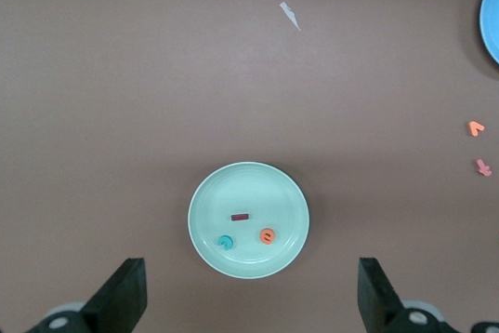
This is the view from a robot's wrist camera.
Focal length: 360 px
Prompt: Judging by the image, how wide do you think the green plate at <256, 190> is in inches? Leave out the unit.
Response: 7.8

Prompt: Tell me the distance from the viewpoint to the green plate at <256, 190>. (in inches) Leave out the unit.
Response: 23.7

